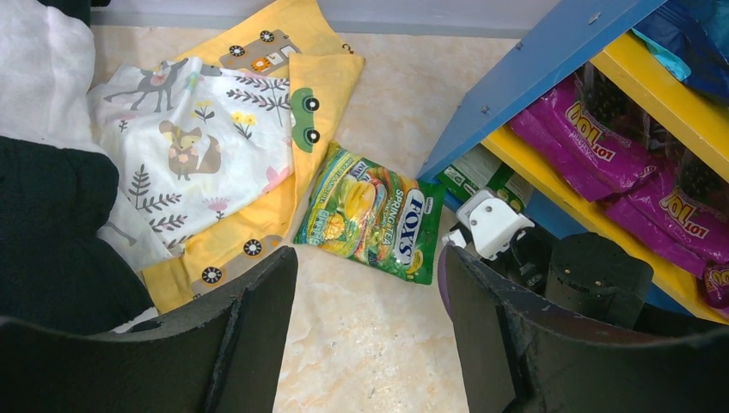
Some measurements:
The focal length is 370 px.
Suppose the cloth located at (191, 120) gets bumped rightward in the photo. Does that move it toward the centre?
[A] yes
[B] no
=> [A]
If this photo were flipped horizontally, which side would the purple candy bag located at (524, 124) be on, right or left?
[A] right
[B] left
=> [B]
